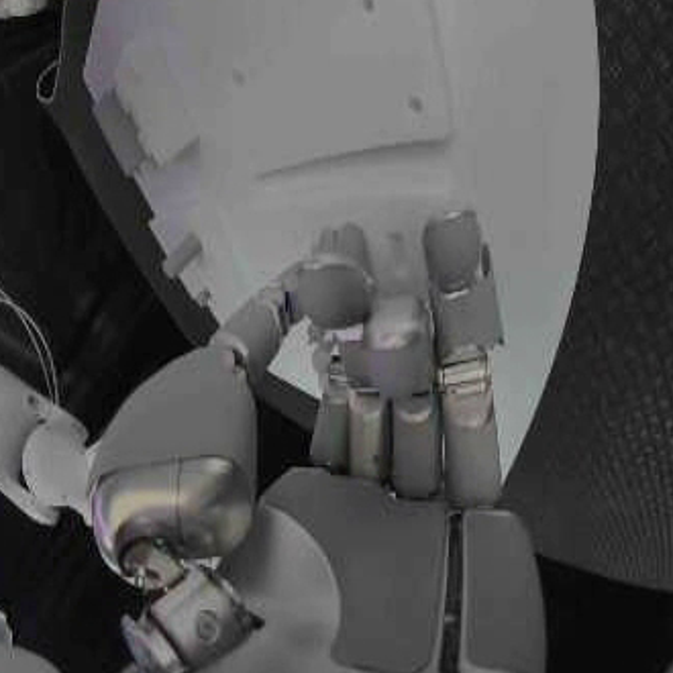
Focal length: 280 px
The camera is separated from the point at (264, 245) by 7.1 in.
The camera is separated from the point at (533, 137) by 2.7 in.
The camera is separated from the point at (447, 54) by 2.6 in.
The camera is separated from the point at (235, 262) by 8.4 in.
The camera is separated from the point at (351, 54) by 2.9 in.
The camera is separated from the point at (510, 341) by 4.8 in.
